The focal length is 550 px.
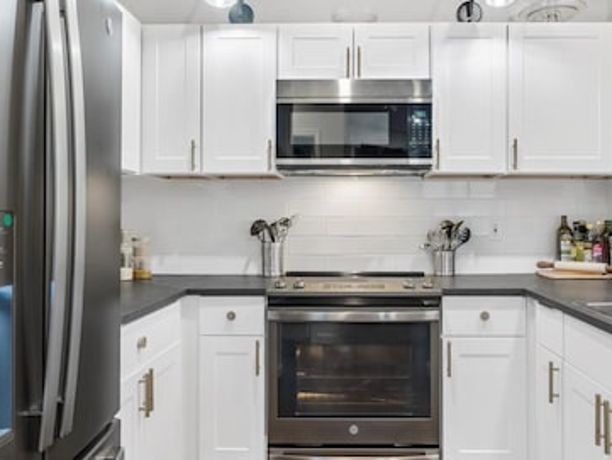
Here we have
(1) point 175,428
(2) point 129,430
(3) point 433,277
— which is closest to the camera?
(2) point 129,430

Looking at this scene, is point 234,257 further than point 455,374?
Yes

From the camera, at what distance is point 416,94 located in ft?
8.55

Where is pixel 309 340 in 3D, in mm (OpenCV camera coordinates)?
(21, 486, 2469)

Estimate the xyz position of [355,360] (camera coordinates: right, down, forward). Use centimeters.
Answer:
(22, 58, 245)

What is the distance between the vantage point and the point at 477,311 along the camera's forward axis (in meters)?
2.43

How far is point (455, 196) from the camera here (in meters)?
2.96

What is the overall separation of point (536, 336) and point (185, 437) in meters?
1.60

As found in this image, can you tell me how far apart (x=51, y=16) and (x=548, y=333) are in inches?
80.4

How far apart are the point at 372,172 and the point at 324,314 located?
0.74 m

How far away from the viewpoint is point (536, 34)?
8.55ft

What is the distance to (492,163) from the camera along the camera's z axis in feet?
8.67

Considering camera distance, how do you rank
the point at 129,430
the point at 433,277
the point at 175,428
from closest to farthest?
the point at 129,430 → the point at 175,428 → the point at 433,277

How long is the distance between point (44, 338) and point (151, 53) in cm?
209

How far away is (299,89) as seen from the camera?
2.66 m

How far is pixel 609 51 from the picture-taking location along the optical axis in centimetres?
259

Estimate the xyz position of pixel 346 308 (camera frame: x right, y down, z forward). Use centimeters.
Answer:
(19, 34, 244)

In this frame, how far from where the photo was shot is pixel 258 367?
2.49m

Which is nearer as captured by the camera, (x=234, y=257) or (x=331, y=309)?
(x=331, y=309)

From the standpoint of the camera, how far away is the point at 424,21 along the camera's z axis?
2955 millimetres

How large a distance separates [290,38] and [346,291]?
4.13 ft

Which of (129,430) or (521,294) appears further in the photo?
(521,294)

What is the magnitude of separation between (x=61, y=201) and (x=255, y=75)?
1.86 meters
